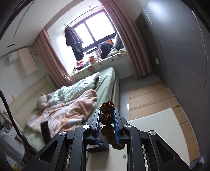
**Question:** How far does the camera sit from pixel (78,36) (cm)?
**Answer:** Around 194.3 centimetres.

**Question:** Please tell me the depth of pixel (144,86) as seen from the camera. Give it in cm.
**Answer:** Around 131.4 centimetres.

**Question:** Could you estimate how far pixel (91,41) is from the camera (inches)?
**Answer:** Around 92.1 inches.

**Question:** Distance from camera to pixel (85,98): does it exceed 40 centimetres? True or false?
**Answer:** True.

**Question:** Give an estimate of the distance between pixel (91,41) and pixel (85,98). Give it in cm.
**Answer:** Around 237.0 centimetres.

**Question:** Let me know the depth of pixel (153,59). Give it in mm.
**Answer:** Around 1222 millimetres.

